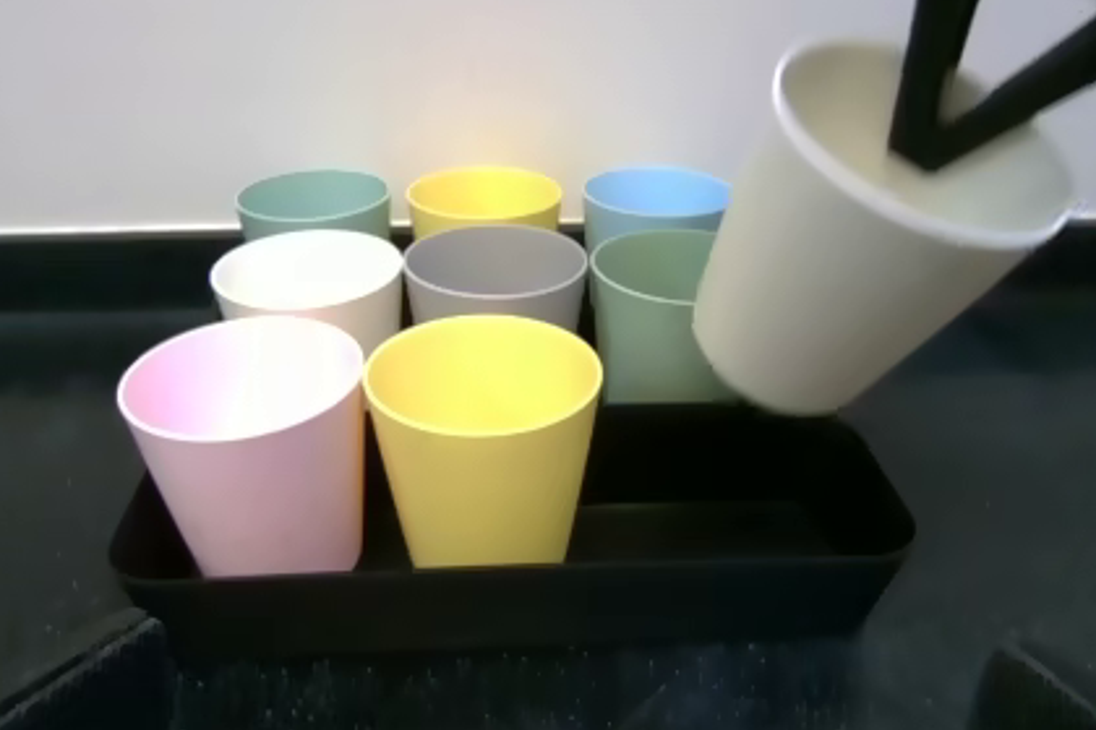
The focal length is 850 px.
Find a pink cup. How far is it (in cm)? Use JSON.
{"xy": [241, 400], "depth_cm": 28.9}
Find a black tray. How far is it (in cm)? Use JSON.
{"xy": [745, 530], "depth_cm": 33.1}
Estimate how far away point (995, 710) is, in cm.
9.3
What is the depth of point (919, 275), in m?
0.199
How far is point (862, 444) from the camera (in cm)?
30.8
